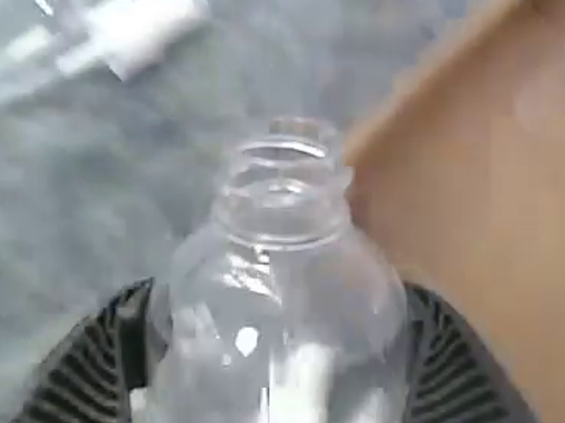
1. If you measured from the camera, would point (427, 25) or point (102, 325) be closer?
Point (102, 325).
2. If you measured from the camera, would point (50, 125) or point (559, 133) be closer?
Point (50, 125).
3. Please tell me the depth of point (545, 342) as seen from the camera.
10.7 inches.
